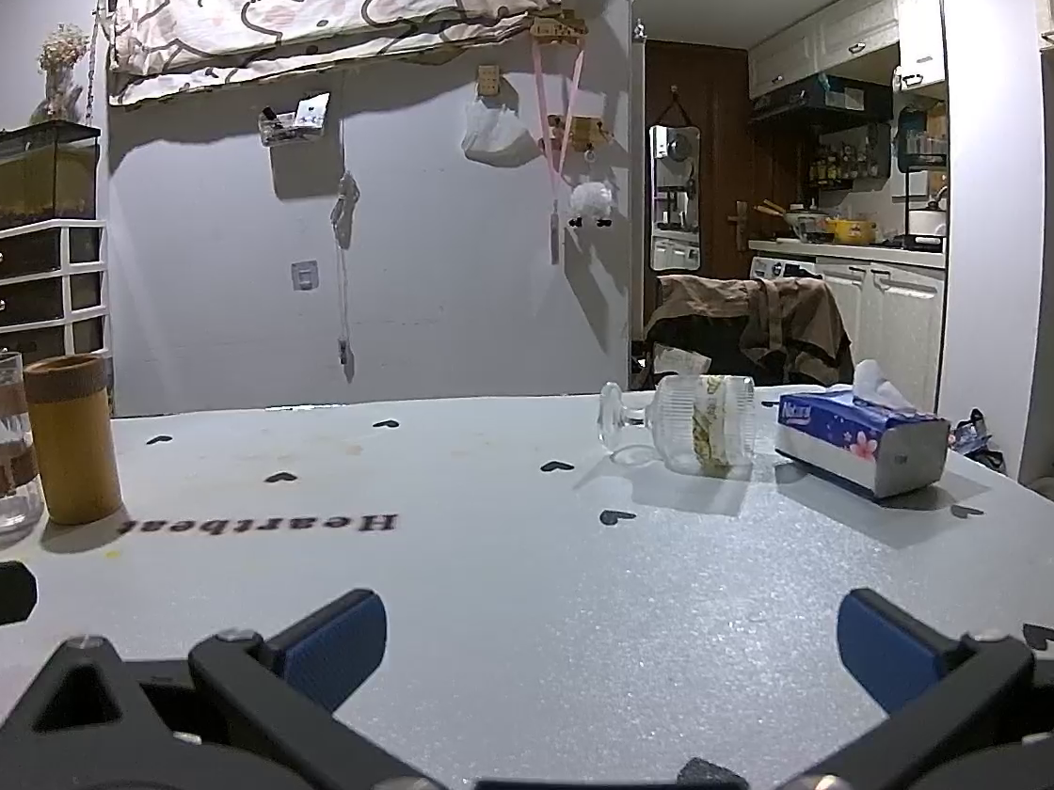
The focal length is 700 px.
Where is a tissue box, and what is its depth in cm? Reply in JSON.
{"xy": [861, 441], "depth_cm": 49.6}
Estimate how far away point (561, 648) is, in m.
0.323
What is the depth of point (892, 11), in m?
2.079
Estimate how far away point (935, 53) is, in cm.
184.3
